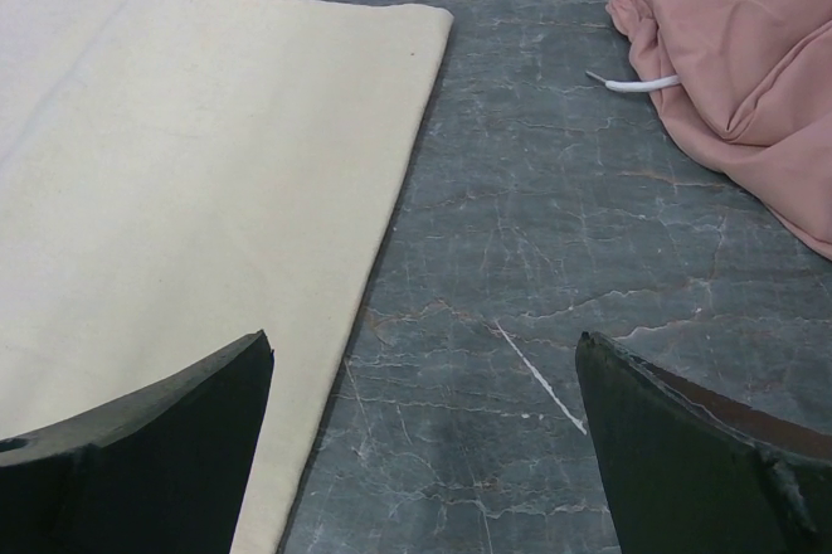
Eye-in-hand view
the cloth at x=813, y=108 lateral side relative to the gripper: Right.
forward distance from the fingertips along the gripper's axis to the cloth at x=813, y=108: 0.173 metres.
